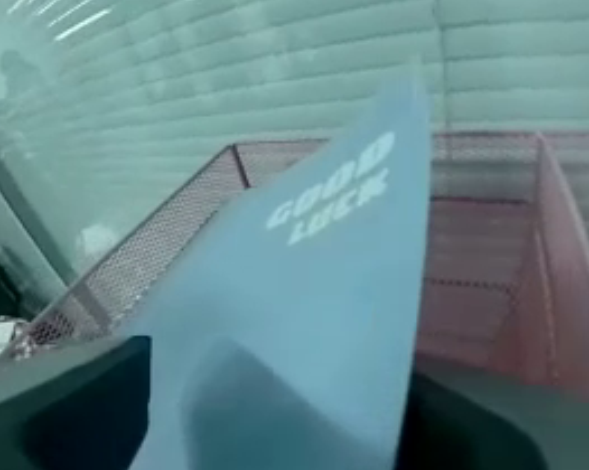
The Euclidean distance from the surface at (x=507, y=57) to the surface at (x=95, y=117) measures 43.3 cm.
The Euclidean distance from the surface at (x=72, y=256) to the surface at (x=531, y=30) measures 83.1 cm.
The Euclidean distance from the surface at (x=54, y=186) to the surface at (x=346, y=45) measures 56.1 cm.
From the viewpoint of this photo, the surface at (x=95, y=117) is 36.3 cm away.
